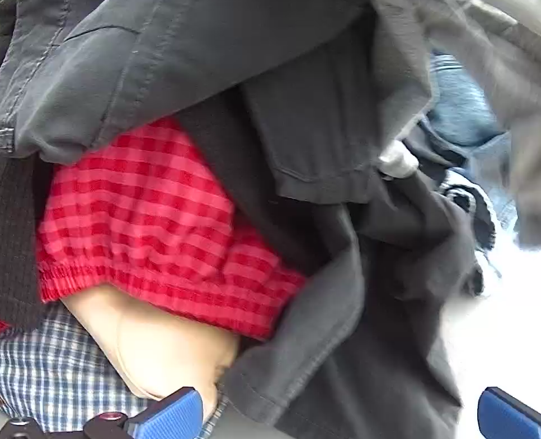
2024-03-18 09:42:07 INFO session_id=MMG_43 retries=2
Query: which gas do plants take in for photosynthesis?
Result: carbon dioxide
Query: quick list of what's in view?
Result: pile of dark, checked and denim clothes, gripper tips
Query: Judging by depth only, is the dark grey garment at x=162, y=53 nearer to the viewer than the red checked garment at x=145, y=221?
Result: Yes.
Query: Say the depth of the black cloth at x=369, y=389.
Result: 29.7 cm.
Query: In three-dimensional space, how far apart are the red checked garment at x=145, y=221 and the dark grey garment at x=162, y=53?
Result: 10.7 cm.
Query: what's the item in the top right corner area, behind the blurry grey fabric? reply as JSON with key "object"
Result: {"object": "blue denim"}
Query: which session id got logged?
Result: MMG_43
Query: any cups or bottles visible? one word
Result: no
